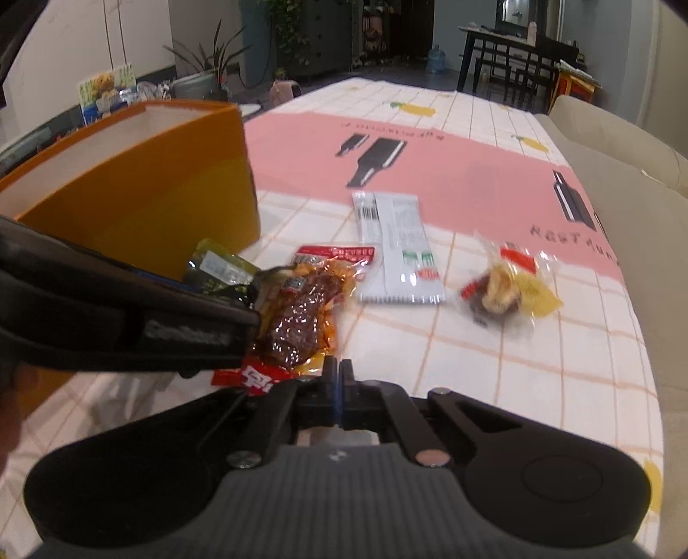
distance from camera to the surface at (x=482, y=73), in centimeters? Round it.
314 centimeters
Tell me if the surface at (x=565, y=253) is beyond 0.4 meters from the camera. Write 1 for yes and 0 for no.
0
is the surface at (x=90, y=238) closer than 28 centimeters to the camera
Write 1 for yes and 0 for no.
1
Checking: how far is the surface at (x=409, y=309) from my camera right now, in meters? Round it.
0.21 meters
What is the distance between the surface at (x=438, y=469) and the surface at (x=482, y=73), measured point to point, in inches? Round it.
182 inches
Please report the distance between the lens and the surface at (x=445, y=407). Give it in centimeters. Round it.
8 centimeters
